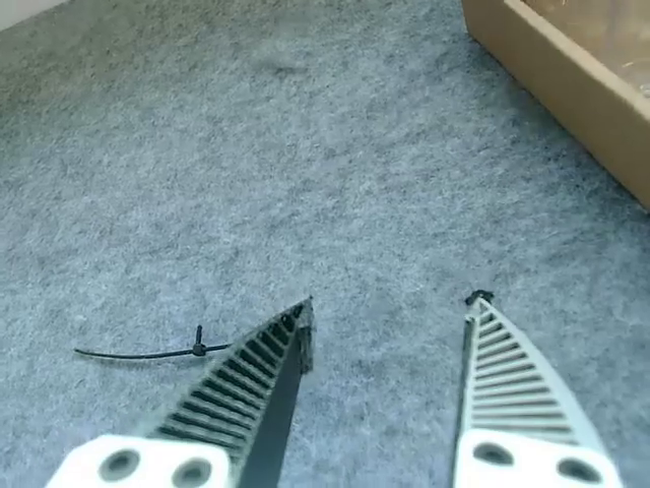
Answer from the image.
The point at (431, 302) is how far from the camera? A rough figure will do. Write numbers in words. seven inches
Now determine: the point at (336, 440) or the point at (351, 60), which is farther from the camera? the point at (351, 60)
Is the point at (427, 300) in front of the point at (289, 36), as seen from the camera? yes
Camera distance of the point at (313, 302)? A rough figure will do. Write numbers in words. eight inches
